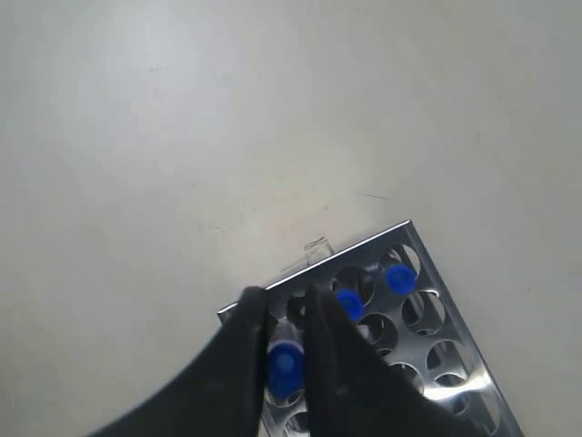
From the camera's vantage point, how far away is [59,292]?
1.018ft

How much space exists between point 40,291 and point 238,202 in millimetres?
148

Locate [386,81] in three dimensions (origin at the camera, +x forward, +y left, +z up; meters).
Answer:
(0.332, -0.072, 0.087)

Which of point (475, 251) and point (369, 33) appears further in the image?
point (369, 33)

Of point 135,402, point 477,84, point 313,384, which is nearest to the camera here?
point 313,384

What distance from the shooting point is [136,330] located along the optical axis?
1.000 ft

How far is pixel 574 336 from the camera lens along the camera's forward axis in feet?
0.98

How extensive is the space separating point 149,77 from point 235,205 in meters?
0.12

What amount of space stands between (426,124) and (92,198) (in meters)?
0.24

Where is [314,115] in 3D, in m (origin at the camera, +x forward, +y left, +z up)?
(0.329, -0.018, 0.062)

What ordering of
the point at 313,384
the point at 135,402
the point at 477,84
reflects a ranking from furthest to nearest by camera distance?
the point at 477,84
the point at 135,402
the point at 313,384

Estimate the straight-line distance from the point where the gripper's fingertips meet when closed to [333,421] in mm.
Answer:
48

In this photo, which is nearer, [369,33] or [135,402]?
[135,402]

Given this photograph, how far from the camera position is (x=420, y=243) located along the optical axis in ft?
0.74

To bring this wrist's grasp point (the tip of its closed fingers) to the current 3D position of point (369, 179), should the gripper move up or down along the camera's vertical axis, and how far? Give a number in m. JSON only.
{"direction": "up", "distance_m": 0.046}

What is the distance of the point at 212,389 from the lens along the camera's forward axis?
71 mm

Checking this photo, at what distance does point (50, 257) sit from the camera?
0.32 metres

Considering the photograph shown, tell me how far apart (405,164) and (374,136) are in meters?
0.03

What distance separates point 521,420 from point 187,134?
29.6 centimetres

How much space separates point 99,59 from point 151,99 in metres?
0.05

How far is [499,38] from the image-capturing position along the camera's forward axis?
0.34m

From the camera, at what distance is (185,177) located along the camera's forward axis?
32.3 cm

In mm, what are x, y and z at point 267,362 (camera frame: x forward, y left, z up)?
(107, 5, -39)

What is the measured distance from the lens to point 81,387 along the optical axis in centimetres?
29.9

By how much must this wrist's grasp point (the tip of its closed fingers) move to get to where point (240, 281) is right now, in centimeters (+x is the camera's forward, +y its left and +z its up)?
(18.9, 3.3, -2.5)

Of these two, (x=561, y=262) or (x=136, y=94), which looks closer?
(x=561, y=262)

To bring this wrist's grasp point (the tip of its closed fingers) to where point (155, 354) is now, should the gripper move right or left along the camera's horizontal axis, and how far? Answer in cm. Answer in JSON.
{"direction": "left", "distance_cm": 9.0}
